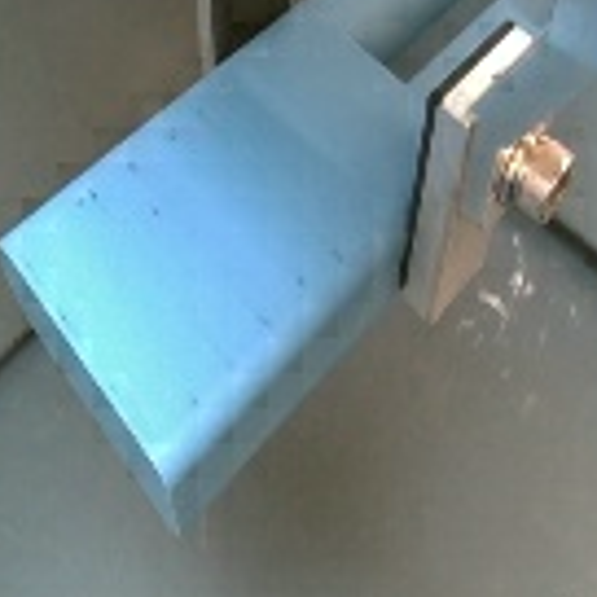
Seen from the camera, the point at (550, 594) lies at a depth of 24.9 cm.
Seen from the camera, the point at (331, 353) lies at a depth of 13.4 cm.
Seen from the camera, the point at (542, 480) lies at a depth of 26.6 cm.
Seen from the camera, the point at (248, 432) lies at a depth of 12.3 cm.
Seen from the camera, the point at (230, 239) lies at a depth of 13.1 cm.
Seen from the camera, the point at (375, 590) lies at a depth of 24.8 cm.
